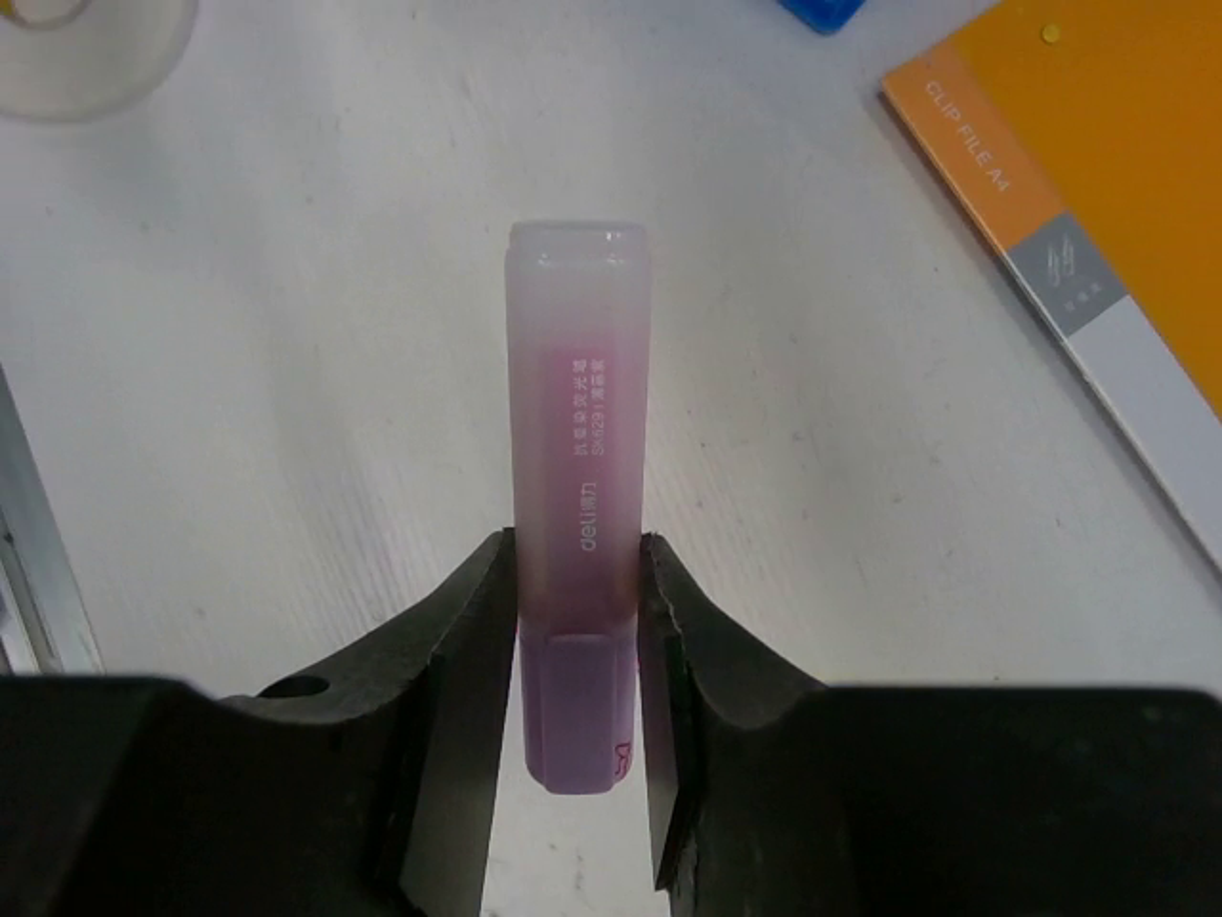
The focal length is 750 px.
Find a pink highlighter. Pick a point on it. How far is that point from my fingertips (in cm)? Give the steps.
Where the fingertips would meet: at (579, 553), depth ~ 14.9 cm
Pink highlighter: at (575, 276), depth ~ 12.1 cm
Forward = object depth - fingertip depth = 12.1 - 14.9 = -2.8 cm
Right of the fingertips ~ 0.0 cm
Down from the fingertips ~ -4.8 cm
Straight-line distance = sqrt(forward**2 + right**2 + down**2) = sqrt((-2.8)**2 + 0.0**2 + (-4.8)**2) = 5.6 cm
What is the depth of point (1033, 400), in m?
0.306
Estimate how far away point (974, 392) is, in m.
0.305
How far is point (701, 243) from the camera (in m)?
0.305
